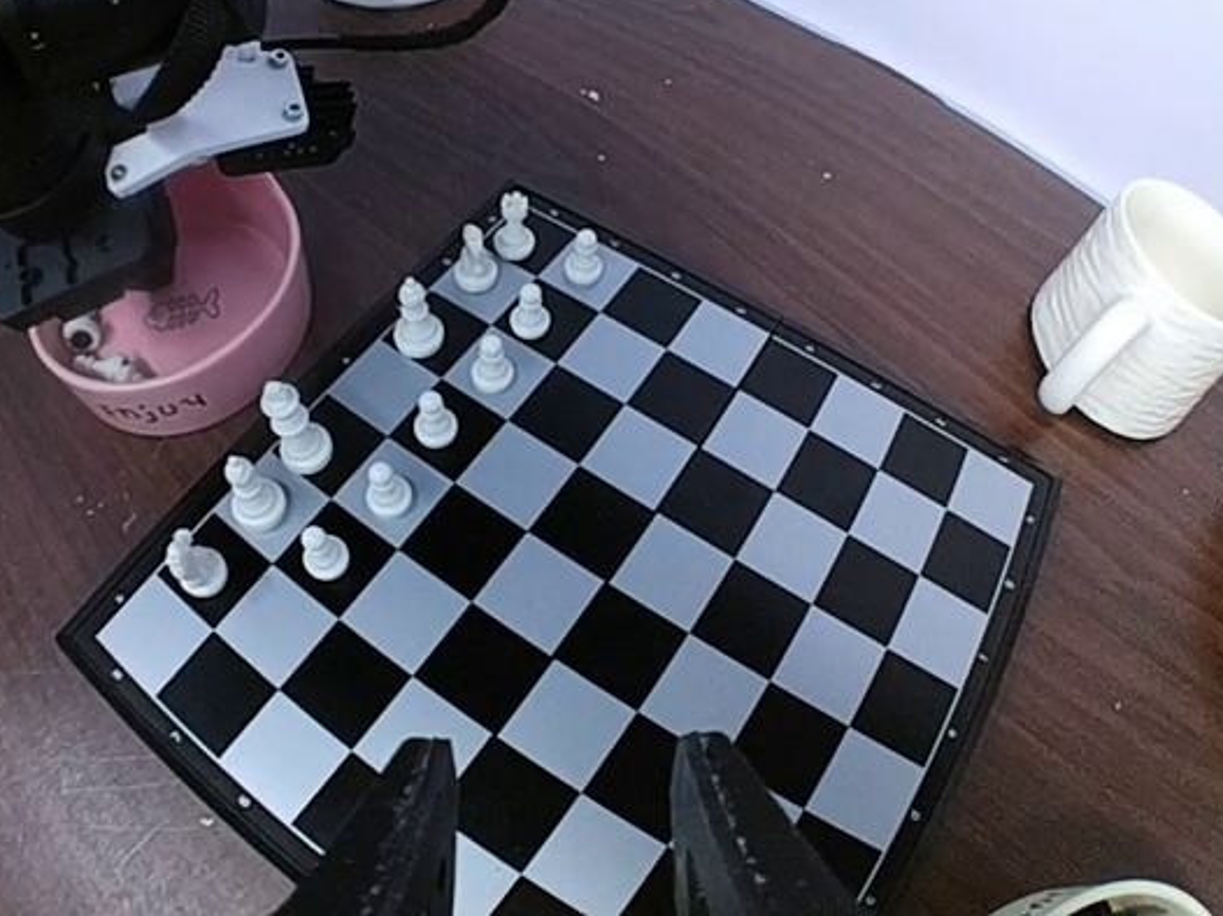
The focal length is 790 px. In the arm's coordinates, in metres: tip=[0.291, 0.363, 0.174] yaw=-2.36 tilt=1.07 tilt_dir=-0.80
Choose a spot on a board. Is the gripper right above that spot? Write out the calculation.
Board: pixel (705, 526)
Spot straight below the gripper: (555, 830)
Error right in the image ≈ 0.053 m
Error up in the image ≈ 0.103 m
Image right, in the arm's axes = (cos(yaw), sin(yaw)) = (cos(-2.36), sin(-2.36)) = (-0.710, -0.704)
Image up, in the arm's axes = (-sin(yaw), cos(yaw)) = (0.704, -0.710)
Move = error right · image right + error up · image up = 0.053 · (-0.710, -0.704) + 0.103 · (0.704, -0.710) = (0.035, -0.110) m
Target = tip + move = (0.291, 0.363) + (0.035, -0.110) = (0.326, 0.253) m
Length of the move = √(0.035² + (-0.110)²) = 0.115 m
Lined up (within 0.02 m)? 0.115 ≥ 0.02, so no
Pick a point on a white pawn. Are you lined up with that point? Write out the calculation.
White pawn: pixel (259, 503)
Spot straight below the gripper: (555, 830)
Error right in the image ≈ -0.100 m
Error up in the image ≈ 0.101 m
Image right, in the arm's axes = (cos(yaw), sin(yaw)) = (cos(-2.36), sin(-2.36)) = (-0.710, -0.704)
Image up, in the arm's axes = (-sin(yaw), cos(yaw)) = (0.704, -0.710)
Move = error right · image right + error up · image up = -0.100 · (-0.710, -0.704) + 0.101 · (0.704, -0.710) = (0.142, -0.001) m
Target = tip + move = (0.291, 0.363) + (0.142, -0.001) = (0.433, 0.362) m
Length of the move = √(0.142² + (-0.001)²) = 0.142 m
Lined up (within 0.02 m)? 0.142 ≥ 0.02, so no
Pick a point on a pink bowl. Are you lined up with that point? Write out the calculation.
Pink bowl: pixel (245, 340)
Spot straight below the gripper: (555, 830)
Error right in the image ≈ -0.116 m
Error up in the image ≈ 0.163 m
Image right, in the arm's axes = (cos(yaw), sin(yaw)) = (cos(-2.36), sin(-2.36)) = (-0.710, -0.704)
Image up, in the arm's axes = (-sin(yaw), cos(yaw)) = (0.704, -0.710)
Move = error right · image right + error up · image up = -0.116 · (-0.710, -0.704) + 0.163 · (0.704, -0.710) = (0.197, -0.034) m
Target = tip + move = (0.291, 0.363) + (0.197, -0.034) = (0.488, 0.329) m
Length of the move = √(0.197² + (-0.034)²) = 0.200 m
Lined up (within 0.02 m)? 0.200 ≥ 0.02, so no
